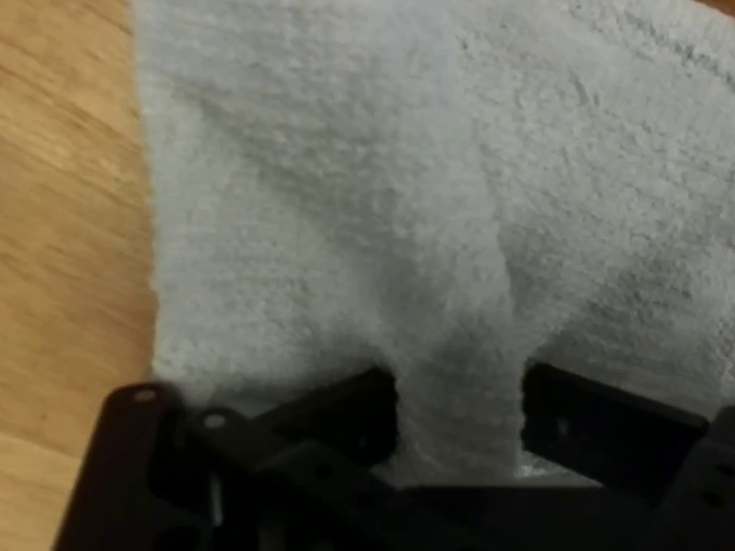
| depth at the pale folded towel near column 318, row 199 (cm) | 12.8 |
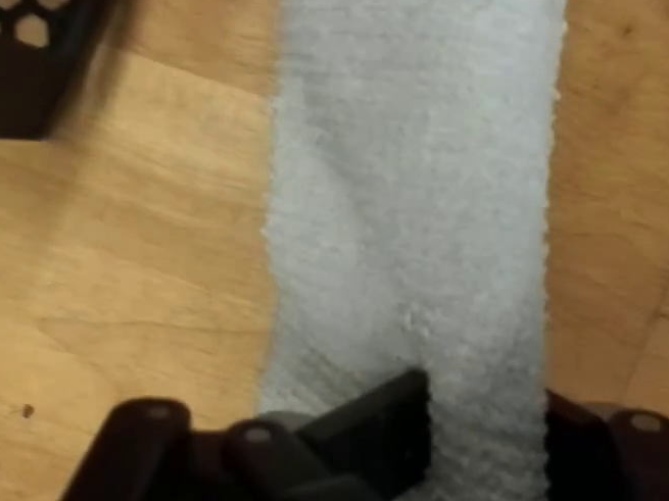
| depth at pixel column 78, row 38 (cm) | 26.9 |
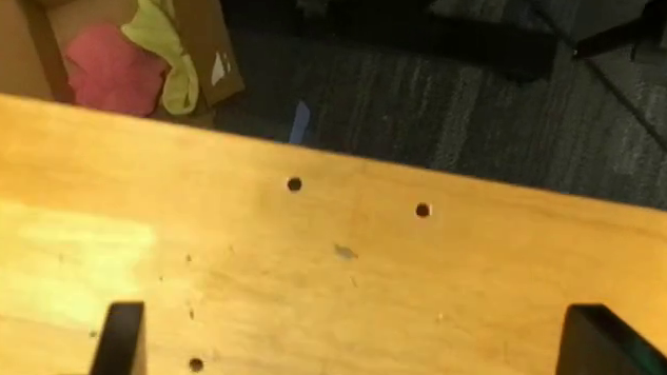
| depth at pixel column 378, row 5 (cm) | 140.3 |
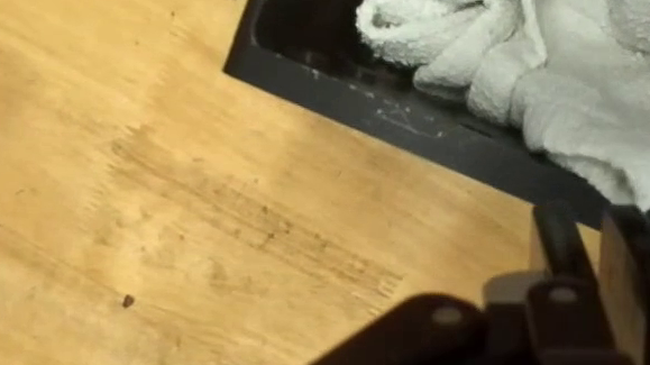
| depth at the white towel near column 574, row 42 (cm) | 22.4 |
